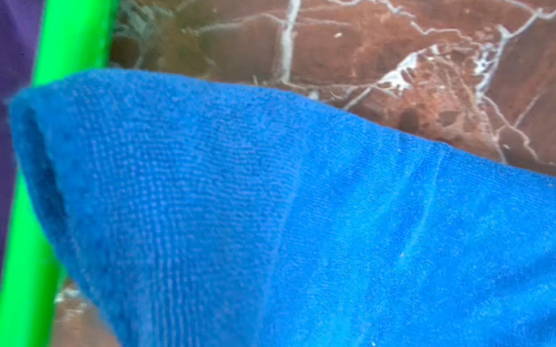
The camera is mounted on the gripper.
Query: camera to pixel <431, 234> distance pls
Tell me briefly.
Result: Close to 18.7 cm.
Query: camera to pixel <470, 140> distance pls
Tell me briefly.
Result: Close to 19.7 cm.
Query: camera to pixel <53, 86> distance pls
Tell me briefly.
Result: Close to 8.8 cm.
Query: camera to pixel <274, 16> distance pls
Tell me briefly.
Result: Close to 19.1 cm.
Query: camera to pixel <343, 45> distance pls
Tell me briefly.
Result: Close to 19.3 cm.
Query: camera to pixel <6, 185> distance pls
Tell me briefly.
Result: Close to 14.7 cm.
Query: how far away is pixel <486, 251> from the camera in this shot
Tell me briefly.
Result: It's 19.1 cm away.
